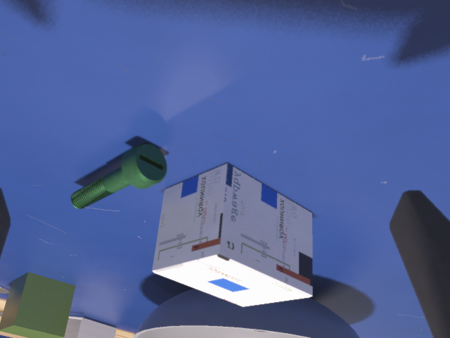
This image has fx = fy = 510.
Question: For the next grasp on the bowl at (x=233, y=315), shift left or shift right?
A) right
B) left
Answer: A)

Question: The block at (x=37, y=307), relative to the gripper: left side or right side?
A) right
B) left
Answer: B)

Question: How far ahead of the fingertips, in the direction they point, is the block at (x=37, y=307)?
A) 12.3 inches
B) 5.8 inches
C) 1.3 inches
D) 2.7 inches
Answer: B)

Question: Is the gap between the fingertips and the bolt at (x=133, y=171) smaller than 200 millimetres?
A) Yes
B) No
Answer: A)

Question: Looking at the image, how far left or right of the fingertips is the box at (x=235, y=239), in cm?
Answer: Right: 1.9 centimetres

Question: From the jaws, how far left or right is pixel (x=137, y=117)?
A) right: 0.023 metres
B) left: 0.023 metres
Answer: B)

